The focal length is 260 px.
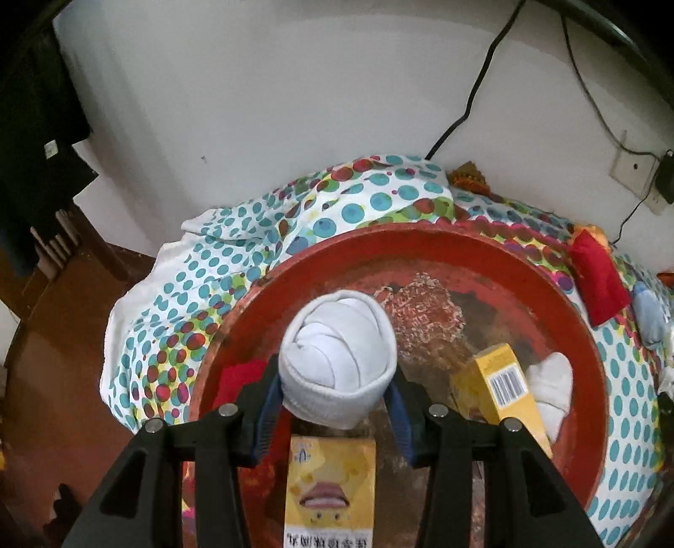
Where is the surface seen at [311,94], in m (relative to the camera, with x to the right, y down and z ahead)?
(-0.031, -0.287, 0.298)

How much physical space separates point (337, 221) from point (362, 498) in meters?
0.247

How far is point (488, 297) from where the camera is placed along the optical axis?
0.700ft

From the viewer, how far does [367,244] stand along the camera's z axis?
0.222m

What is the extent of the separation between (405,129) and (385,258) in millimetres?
213

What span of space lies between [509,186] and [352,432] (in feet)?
1.255

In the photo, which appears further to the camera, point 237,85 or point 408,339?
point 237,85

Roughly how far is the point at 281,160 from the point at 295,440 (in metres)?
0.433

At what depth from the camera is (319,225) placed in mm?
269

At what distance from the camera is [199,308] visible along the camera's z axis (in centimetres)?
37.2

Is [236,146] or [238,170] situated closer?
[236,146]

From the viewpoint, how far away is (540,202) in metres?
0.287

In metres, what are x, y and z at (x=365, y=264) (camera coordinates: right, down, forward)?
(0.030, -0.024, 0.235)

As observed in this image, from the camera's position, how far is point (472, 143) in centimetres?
27.6

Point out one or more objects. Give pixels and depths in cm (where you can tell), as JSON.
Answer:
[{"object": "round red tray", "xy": [426, 235], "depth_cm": 21.9}, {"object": "red cloth", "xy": [236, 377], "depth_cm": 14.5}, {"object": "wooden floor", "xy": [55, 358]}, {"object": "rolled white sock ball", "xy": [337, 354], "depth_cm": 9.0}]

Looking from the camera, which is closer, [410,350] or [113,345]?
[410,350]

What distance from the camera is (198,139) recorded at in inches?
16.48

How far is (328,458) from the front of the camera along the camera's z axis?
126mm
